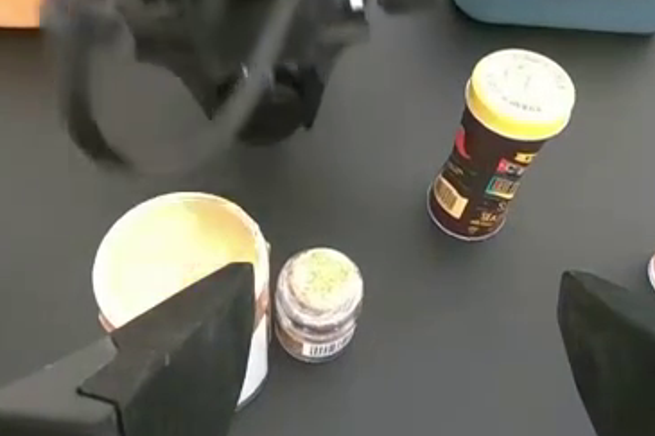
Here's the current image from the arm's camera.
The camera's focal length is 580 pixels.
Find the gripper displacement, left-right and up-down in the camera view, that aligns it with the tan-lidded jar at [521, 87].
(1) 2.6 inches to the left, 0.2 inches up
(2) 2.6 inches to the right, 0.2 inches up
2
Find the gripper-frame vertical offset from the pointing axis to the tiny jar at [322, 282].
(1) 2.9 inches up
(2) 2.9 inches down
2
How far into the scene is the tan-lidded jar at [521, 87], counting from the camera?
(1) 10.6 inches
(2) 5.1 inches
1
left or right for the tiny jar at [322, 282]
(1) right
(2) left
2
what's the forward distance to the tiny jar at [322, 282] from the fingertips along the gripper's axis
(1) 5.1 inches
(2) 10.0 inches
1
